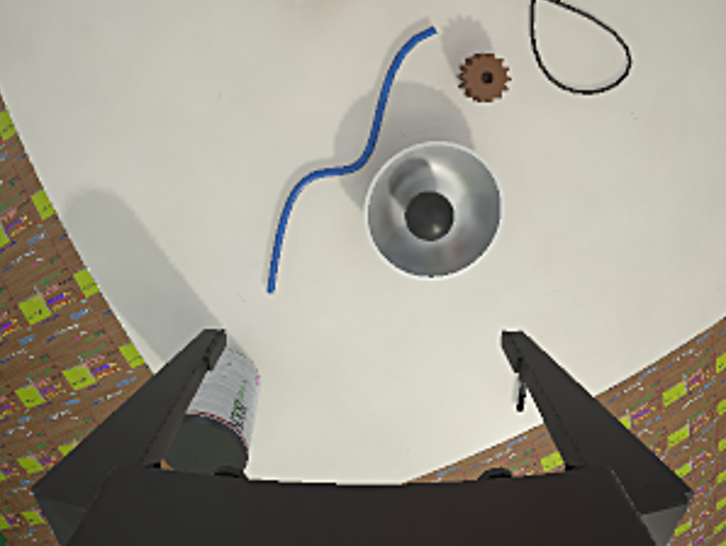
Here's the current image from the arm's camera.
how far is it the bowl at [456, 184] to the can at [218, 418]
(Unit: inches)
10.5 inches
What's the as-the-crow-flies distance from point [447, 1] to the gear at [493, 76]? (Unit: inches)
2.9 inches
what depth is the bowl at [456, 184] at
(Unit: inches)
16.3 inches
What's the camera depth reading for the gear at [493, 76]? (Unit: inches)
14.4 inches
